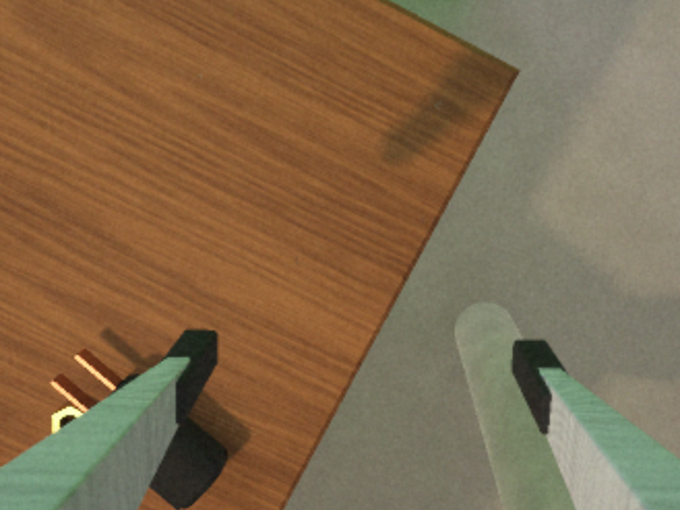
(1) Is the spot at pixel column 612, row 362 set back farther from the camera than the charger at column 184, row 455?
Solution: Yes
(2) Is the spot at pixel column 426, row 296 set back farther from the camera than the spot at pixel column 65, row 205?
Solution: Yes
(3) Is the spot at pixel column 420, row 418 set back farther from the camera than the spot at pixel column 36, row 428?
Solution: Yes
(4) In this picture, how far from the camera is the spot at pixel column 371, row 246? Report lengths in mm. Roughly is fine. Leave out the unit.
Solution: 239
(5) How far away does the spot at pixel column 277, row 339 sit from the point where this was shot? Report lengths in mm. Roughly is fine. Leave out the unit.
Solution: 249
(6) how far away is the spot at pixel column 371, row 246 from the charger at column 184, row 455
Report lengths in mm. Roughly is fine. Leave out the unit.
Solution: 93
